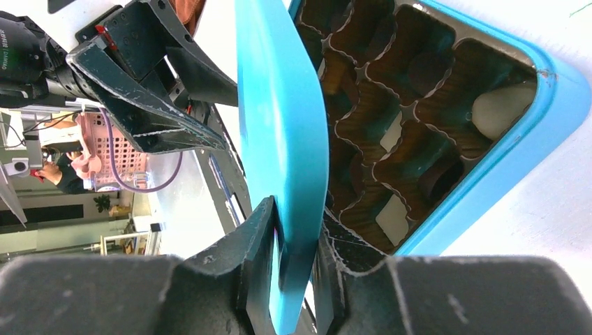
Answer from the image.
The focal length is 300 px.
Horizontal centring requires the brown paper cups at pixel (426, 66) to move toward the left.
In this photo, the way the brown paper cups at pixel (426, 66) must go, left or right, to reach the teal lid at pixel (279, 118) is left.
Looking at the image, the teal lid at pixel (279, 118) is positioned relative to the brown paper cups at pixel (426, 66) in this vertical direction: down.
